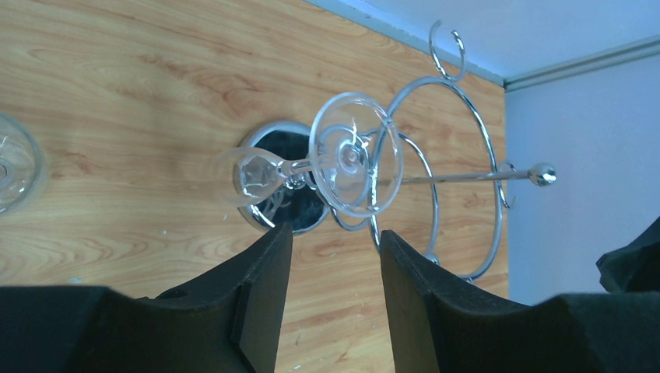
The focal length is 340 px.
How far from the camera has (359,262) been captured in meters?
0.51

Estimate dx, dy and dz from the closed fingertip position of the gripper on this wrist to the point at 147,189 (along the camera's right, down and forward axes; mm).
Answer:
(-188, -19, 185)

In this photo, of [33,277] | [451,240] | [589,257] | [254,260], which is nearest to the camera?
[254,260]

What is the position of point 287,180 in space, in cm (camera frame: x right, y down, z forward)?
(-5.9, -1.1, 41.0)

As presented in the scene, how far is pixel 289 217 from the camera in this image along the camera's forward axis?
413mm

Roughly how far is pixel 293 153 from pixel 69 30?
0.795 ft

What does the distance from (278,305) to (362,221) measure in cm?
39.3

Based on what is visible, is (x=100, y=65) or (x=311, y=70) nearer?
(x=100, y=65)

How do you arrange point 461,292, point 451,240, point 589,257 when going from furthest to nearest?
point 589,257 > point 451,240 > point 461,292

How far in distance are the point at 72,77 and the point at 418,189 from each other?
49.4 centimetres

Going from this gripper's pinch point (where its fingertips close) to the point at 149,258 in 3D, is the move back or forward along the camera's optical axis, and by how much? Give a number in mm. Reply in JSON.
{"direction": "forward", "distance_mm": 185}

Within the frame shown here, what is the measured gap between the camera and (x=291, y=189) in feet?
1.36

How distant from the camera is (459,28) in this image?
23.63 inches

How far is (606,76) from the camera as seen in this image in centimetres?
70.3

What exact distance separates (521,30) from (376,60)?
0.29 m

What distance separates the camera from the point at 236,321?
0.07 meters

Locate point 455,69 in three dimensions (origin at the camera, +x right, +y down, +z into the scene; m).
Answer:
(0.246, -0.248, 0.686)

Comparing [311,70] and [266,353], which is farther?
[311,70]

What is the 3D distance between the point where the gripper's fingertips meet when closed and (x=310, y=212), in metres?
0.28

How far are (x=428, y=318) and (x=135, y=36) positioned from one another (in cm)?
38.6

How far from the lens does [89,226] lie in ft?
1.00

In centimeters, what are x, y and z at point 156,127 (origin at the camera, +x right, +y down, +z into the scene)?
(-18.4, -6.4, 34.1)

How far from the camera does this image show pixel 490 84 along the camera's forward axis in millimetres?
769

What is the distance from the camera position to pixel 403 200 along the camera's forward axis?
57.0cm

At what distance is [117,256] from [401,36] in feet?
1.75

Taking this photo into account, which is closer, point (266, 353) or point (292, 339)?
point (266, 353)

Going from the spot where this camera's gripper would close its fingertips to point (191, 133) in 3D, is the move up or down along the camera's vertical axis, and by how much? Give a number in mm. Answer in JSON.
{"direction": "up", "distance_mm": 80}
